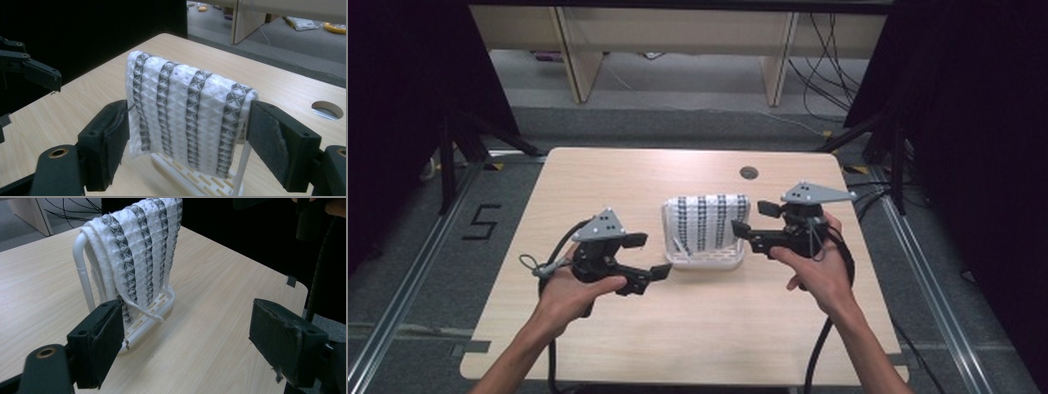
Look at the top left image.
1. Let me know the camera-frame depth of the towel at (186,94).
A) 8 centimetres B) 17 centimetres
B
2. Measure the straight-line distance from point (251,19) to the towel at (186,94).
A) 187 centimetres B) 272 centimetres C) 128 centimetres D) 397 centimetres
A
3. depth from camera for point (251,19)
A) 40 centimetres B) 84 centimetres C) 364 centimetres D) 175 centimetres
D
